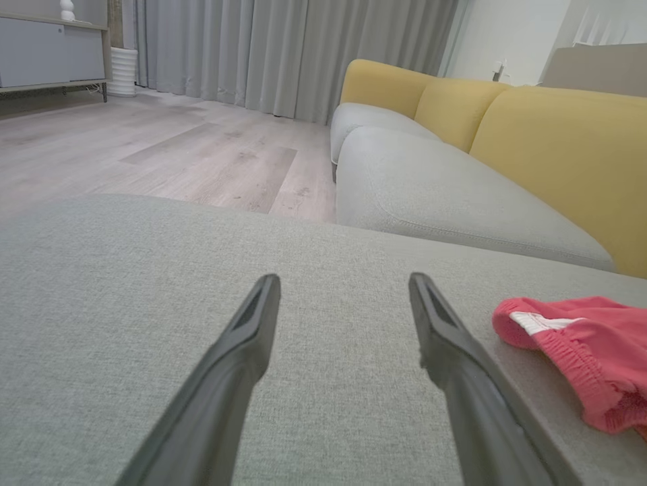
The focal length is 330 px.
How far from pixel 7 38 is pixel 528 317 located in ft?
7.940

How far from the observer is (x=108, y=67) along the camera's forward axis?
245.4 centimetres

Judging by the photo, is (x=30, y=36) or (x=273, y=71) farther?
(x=273, y=71)

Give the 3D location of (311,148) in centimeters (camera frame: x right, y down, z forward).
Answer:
(-8.9, -69.8, 247.7)

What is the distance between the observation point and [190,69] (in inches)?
132.73

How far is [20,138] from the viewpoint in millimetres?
1538

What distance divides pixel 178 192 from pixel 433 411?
1.348 m

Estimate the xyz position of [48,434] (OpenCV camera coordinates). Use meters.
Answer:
(-0.131, 0.091, 0.153)

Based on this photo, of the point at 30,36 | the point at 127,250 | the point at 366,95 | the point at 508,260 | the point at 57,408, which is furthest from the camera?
the point at 366,95

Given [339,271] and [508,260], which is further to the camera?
[508,260]

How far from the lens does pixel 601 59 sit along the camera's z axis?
4.095 feet

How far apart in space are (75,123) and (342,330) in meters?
2.299

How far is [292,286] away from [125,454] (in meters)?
0.158

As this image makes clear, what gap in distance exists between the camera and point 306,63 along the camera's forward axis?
10.955 feet

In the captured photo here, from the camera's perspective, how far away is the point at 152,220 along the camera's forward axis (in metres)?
0.360

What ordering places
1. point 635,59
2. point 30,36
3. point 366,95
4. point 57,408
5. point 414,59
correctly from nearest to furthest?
point 57,408 < point 635,59 < point 30,36 < point 366,95 < point 414,59

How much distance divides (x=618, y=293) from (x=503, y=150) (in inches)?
41.46

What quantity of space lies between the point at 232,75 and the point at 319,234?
3551 mm

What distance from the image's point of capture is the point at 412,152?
41.20 inches

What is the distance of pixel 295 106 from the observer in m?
3.497

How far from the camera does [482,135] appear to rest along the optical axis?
4.866 feet

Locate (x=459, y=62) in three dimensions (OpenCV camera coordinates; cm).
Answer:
(116.1, -154.5, 279.2)

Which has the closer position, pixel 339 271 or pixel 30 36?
pixel 339 271
